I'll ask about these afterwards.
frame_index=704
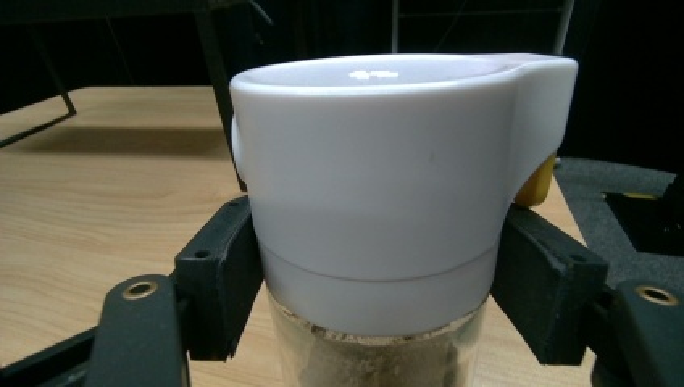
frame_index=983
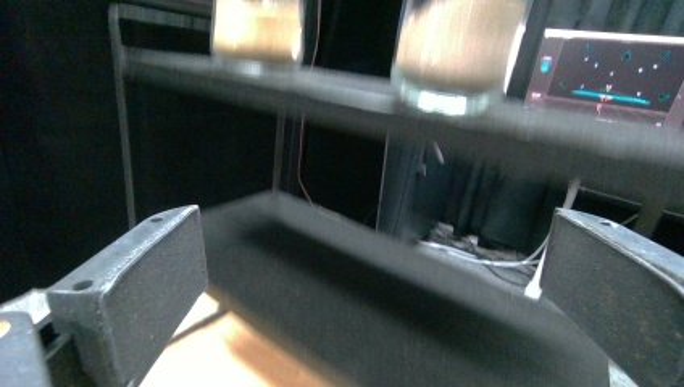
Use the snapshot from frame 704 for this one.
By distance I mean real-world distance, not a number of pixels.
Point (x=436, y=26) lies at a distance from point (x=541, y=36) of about 0.41 metres.
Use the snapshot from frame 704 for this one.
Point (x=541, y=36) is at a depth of 1.35 metres.
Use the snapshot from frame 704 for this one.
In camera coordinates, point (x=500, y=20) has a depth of 1.38 metres.
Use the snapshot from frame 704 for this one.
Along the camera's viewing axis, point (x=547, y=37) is 1.35 metres out.
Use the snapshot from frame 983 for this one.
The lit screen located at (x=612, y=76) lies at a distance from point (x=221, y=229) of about 1.89 metres.
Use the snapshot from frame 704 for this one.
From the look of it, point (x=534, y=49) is 1.39 metres from the camera.
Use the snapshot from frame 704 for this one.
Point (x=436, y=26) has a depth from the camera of 1.49 metres.
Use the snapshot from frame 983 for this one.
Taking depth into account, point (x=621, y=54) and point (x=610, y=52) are 0.04 metres apart.
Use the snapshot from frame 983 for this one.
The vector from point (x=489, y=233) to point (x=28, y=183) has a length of 1.96 metres.
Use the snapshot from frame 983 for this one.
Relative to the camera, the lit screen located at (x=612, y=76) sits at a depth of 1.55 metres.
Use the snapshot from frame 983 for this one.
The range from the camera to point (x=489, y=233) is 1.97 metres.
